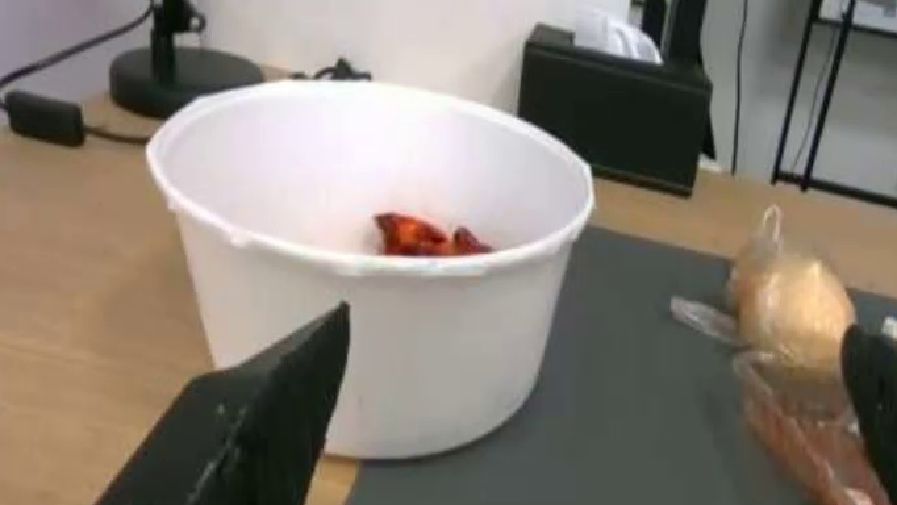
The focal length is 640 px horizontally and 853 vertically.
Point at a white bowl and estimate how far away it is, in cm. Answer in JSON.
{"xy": [275, 174], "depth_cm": 39.8}
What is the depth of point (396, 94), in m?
0.443
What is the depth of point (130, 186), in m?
0.494
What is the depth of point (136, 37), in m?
0.781
